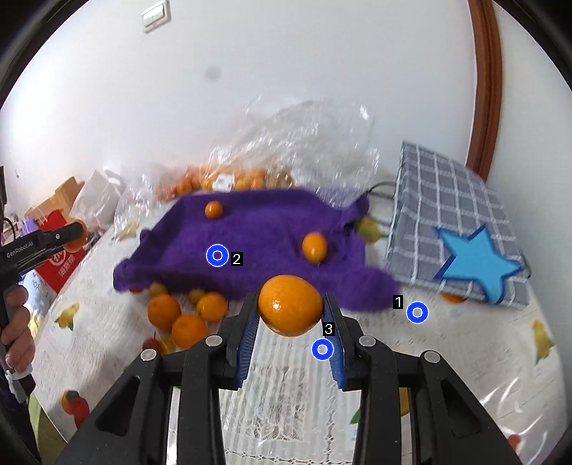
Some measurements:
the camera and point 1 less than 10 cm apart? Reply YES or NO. NO
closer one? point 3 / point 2 Between point 2 and point 3, the nearer to the camera turns out to be point 3.
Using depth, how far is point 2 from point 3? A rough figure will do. Going straight from point 2 to point 3 covers 20 cm.
